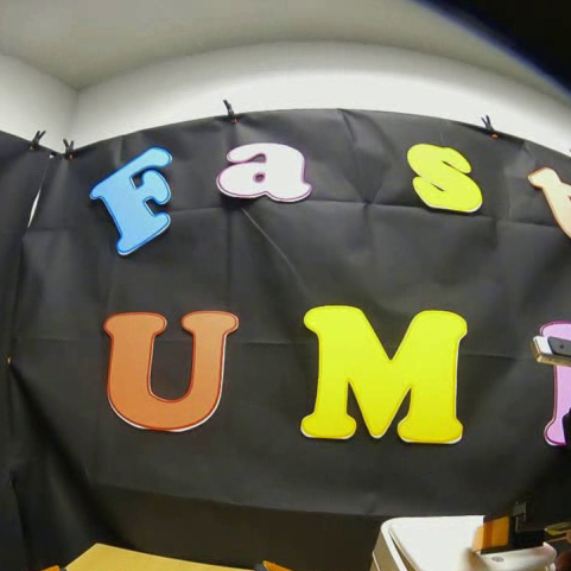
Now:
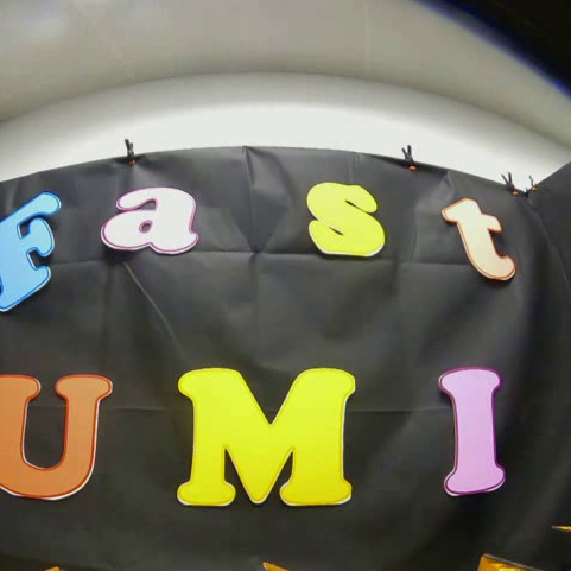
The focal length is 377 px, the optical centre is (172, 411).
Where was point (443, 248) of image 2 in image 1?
[533, 210]
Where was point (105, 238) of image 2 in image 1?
[221, 186]
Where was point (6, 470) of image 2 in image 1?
[131, 404]
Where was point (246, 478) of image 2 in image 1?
[367, 413]
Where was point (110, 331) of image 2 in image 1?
[234, 271]
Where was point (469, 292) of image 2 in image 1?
[560, 252]
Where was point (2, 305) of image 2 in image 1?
[123, 249]
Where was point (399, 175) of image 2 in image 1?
[484, 141]
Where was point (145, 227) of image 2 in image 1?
[259, 177]
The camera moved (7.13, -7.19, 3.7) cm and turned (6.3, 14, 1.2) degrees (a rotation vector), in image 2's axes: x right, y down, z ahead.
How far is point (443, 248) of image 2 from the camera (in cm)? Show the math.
Match in image 1: (533, 210)
Lens distortion: too large to triangulate
Estimated depth ≈ 73.9 cm
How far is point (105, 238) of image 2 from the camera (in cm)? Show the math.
Match in image 1: (221, 186)
Lens distortion: too large to triangulate
Estimated depth ≈ 85.1 cm
